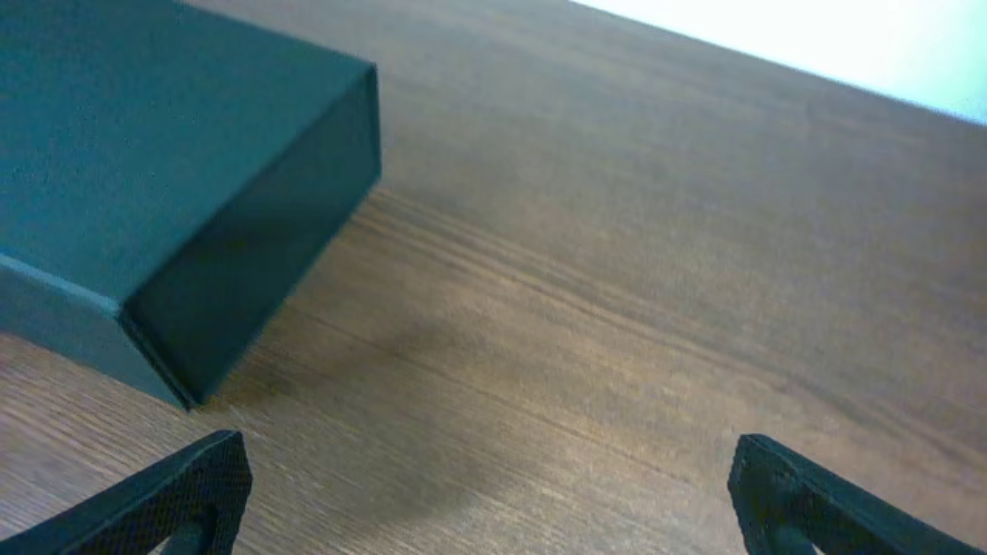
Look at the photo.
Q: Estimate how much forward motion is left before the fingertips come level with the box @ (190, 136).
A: About 15.3 centimeters
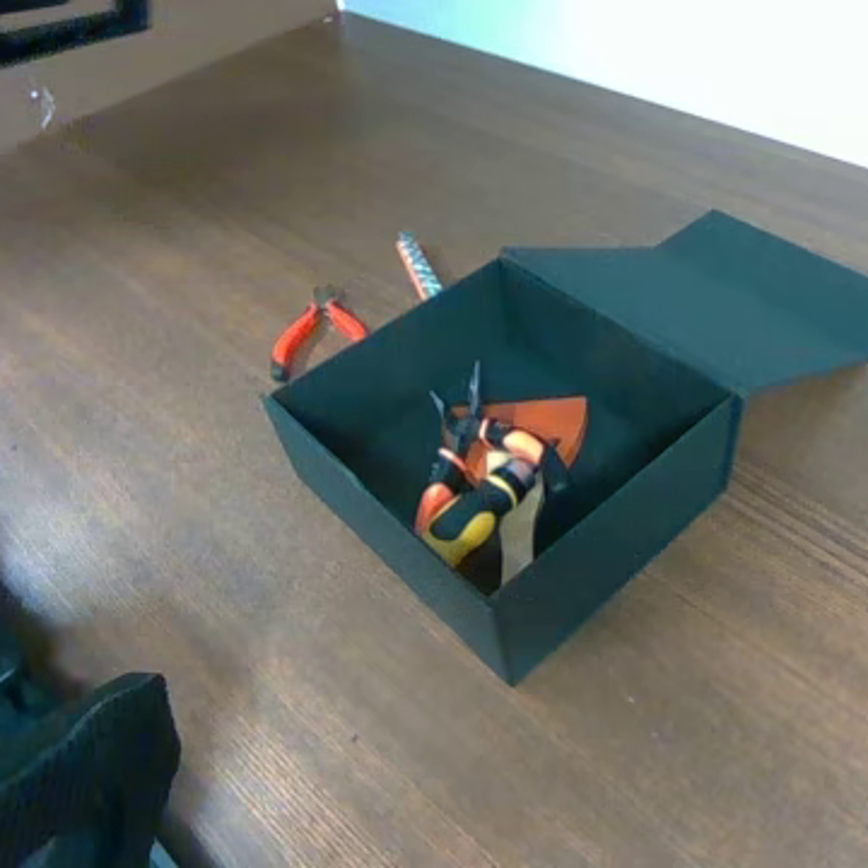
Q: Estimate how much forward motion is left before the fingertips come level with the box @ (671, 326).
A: About 39.4 centimeters
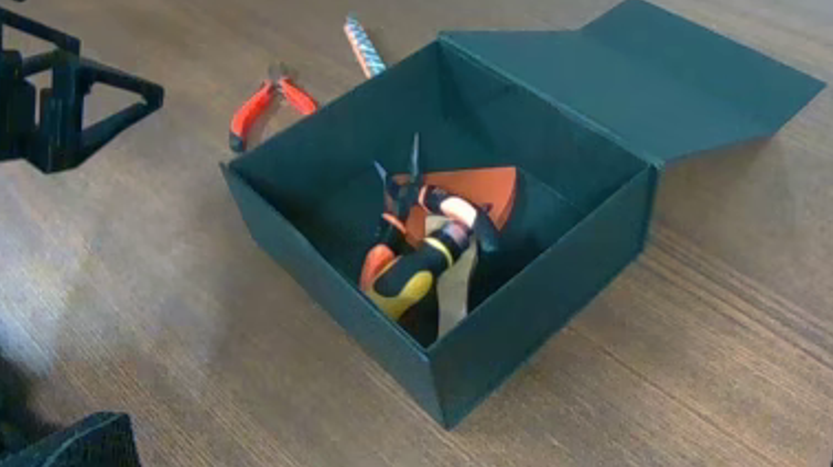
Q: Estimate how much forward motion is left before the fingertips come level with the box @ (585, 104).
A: About 38.3 centimeters
